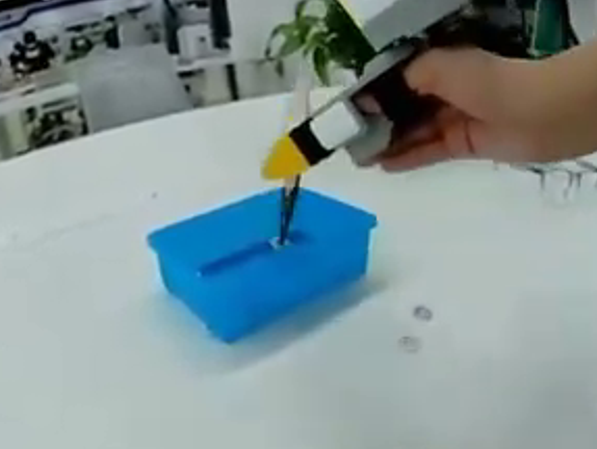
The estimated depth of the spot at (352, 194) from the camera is 22.2 in.
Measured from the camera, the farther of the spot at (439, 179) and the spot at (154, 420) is the spot at (439, 179).
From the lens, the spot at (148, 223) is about 20.0 in away.
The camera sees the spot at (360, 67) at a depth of 28.1 in.
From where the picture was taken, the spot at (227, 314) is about 11.8 in away.
